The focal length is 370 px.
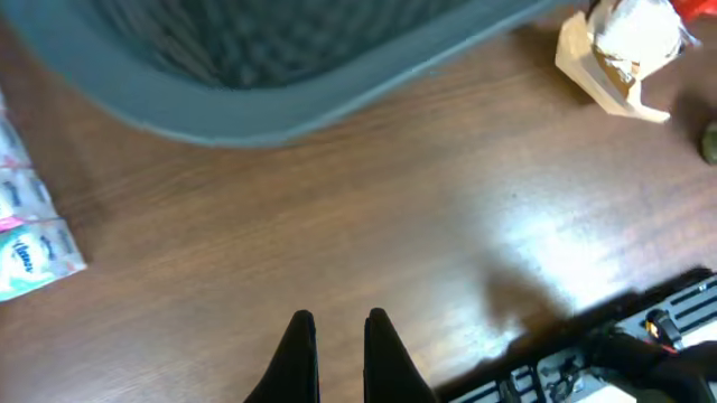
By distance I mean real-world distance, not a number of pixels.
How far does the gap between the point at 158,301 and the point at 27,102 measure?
23.0 cm

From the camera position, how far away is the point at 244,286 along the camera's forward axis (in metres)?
0.388

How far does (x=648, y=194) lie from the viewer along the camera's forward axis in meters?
0.477

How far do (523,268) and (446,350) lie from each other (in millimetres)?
139

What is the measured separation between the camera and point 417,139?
0.418 metres

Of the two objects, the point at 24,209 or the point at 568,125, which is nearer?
the point at 24,209

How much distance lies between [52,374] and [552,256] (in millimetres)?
566

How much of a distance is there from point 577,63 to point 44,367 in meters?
0.643

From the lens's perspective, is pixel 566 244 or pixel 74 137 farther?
pixel 566 244

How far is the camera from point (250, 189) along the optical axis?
1.268ft

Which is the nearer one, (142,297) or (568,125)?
(142,297)

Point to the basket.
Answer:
(269,112)

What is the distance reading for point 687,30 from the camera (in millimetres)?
475

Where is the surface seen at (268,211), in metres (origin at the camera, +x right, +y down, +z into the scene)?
(-0.098, 0.009, 0.390)

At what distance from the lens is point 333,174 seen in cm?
40.2

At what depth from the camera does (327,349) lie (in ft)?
1.333

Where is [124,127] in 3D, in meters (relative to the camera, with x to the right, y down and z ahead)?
(-0.236, -0.076, 0.363)

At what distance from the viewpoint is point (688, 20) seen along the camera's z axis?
47.1cm
